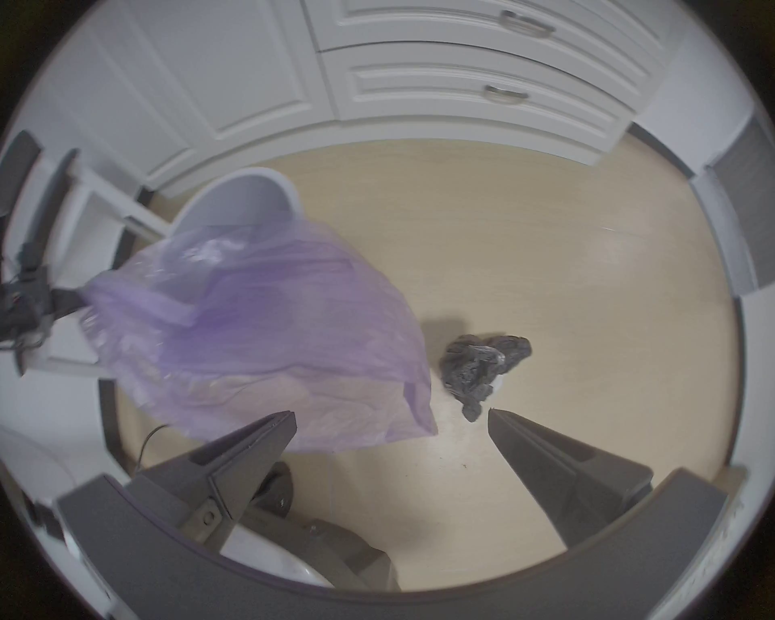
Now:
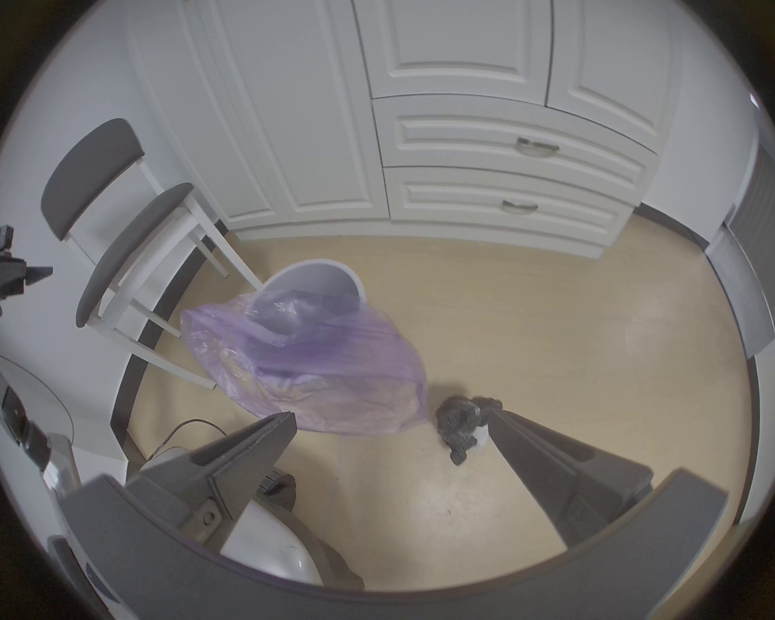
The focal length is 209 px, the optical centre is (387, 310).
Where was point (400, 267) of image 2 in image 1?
[359, 177]
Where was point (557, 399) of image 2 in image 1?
[568, 322]
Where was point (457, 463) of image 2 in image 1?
[469, 417]
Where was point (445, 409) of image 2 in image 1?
[453, 360]
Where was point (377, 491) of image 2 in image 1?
[379, 459]
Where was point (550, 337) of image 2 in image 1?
[554, 250]
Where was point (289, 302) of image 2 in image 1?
[204, 245]
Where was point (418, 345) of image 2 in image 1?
[397, 272]
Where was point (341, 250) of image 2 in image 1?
[282, 173]
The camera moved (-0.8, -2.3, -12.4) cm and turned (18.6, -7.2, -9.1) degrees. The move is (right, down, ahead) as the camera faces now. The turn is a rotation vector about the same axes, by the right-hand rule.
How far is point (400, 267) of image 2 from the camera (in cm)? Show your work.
In image 1: (359, 177)
Lens distortion: too large to triangulate
Depth ≈ 66.0 cm
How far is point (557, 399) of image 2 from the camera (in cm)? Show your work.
In image 1: (568, 322)
Lens distortion: too large to triangulate
Depth ≈ 38.9 cm
